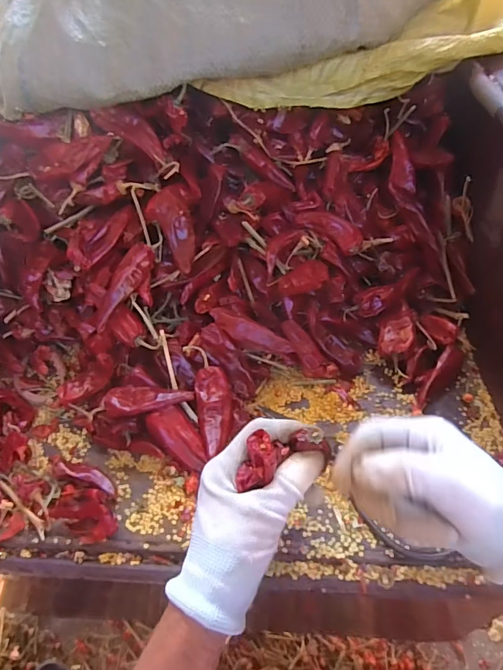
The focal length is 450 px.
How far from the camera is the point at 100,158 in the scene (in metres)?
0.46

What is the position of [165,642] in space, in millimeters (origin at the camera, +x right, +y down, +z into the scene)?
(-50, 180, 261)

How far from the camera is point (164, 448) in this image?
0.41 metres

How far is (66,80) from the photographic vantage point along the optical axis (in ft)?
1.35

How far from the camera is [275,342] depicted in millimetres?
445

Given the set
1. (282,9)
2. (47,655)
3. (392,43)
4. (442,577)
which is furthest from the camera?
(47,655)

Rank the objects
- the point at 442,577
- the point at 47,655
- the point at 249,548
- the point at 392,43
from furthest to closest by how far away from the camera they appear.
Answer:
the point at 47,655, the point at 392,43, the point at 442,577, the point at 249,548

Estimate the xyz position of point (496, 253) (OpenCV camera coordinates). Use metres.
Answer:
(0.238, -0.079, 0.434)

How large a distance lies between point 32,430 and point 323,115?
44.8 cm

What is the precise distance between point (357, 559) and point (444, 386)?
194mm

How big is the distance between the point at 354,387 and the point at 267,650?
0.44 meters

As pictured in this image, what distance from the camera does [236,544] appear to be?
0.27 m

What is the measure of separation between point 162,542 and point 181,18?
0.45 m

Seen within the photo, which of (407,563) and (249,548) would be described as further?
(407,563)

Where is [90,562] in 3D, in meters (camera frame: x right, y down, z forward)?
(-0.132, 0.186, 0.366)

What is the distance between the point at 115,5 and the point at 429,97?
1.121 feet

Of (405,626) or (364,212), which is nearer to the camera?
(364,212)

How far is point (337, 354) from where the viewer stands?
45.9cm

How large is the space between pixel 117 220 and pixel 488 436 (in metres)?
0.42

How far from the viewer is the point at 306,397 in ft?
1.50

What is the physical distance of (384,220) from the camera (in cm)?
52.6

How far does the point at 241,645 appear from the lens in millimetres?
643
